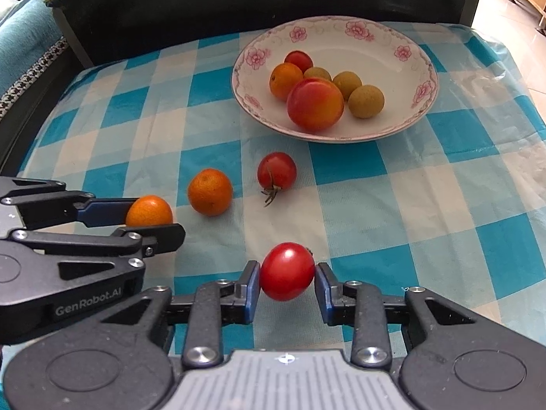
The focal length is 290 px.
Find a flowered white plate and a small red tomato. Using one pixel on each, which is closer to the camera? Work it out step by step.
Flowered white plate: pixel (386, 59), depth ≈ 25.6 cm
Small red tomato: pixel (286, 272), depth ≈ 12.8 cm
Comparison: 12.8 < 25.6
Closer to the camera: small red tomato
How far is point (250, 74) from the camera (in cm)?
25.1
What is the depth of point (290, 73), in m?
0.227
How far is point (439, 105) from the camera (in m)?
0.237
